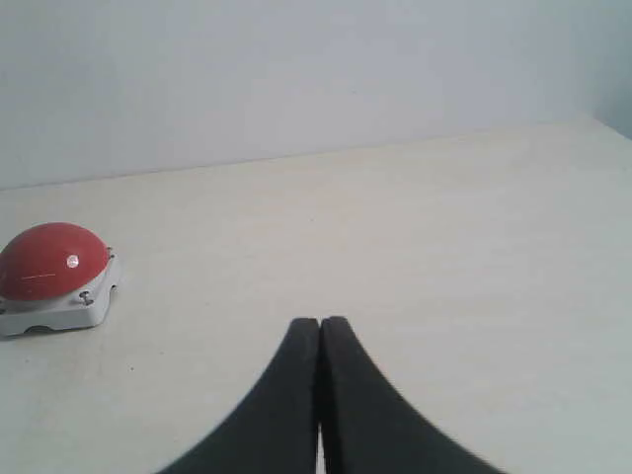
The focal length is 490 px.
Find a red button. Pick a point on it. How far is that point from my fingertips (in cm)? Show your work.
Where the fingertips would meet: at (320, 354), depth ≈ 12.0 cm
Red button: at (54, 277), depth ≈ 40.3 cm
Forward = object depth - fingertip depth = 40.3 - 12.0 = 28.3 cm
Right of the fingertips ≈ -21.4 cm
Down from the fingertips ≈ 1.5 cm
Total distance = √(forward² + right² + down²) = √(28.3² + (-21.4)² + 1.5²) = 35.5 cm
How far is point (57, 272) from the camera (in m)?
0.40
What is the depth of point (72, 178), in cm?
68.4
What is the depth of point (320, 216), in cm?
53.9
